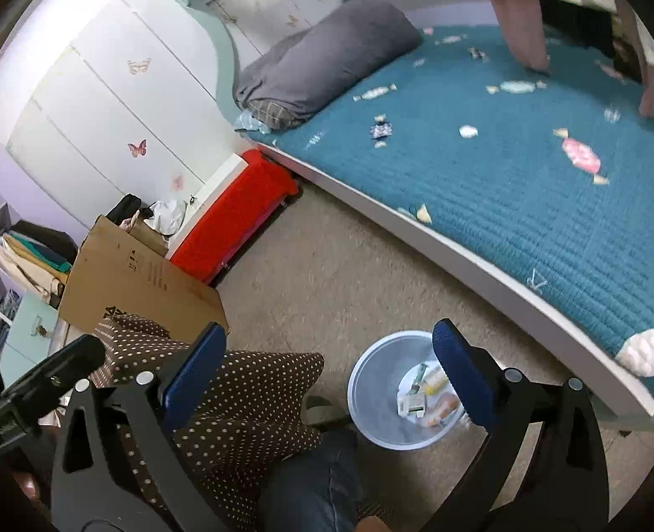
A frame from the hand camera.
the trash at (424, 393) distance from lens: 0.587 meters
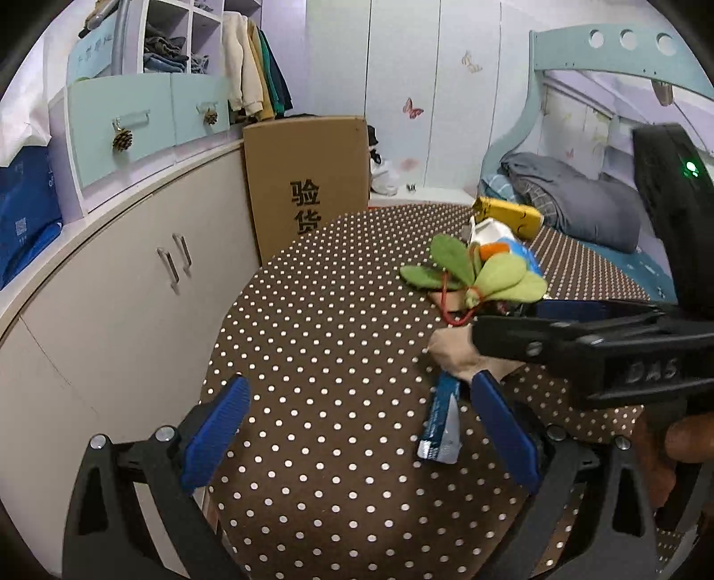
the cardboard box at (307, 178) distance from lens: 0.907 meters
